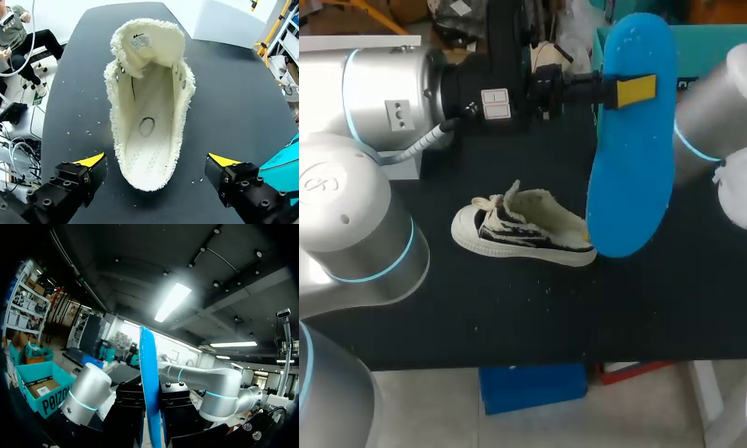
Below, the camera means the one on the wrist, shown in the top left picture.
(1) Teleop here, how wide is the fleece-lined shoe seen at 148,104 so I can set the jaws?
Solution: 8.5 centimeters
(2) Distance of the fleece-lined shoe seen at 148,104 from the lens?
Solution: 21.9 centimeters
